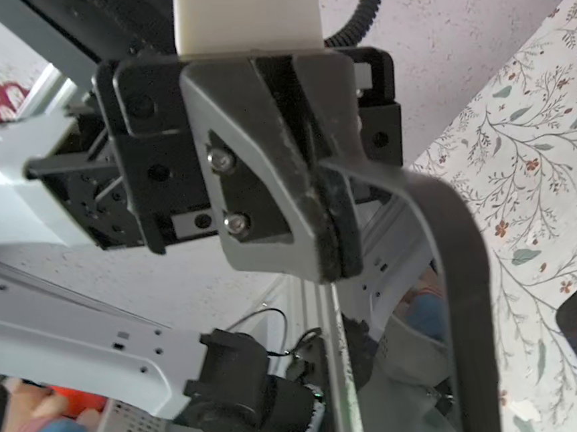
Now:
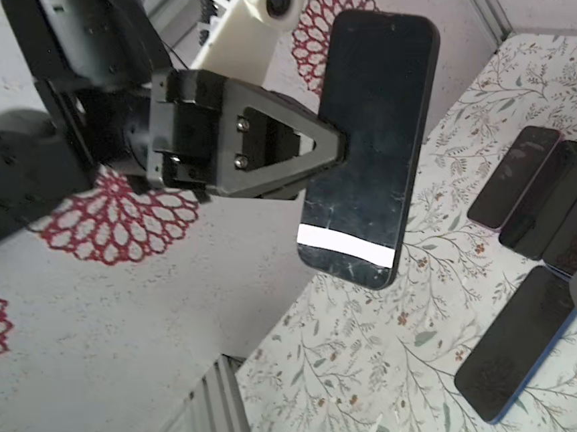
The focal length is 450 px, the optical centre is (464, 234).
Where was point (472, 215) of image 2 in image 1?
out of view
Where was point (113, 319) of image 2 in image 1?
hidden
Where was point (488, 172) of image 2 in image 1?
out of view
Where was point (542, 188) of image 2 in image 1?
out of view
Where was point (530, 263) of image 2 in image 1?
out of view
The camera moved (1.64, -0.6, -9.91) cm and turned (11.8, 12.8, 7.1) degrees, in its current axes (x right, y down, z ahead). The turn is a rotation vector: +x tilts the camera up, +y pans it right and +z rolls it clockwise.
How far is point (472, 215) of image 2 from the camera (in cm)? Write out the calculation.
Match in image 1: out of view, so can't triangulate
Estimated depth ≈ 57.7 cm
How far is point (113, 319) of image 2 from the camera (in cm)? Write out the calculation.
Match in image 1: hidden, so can't triangulate
Estimated depth ≈ 65.5 cm
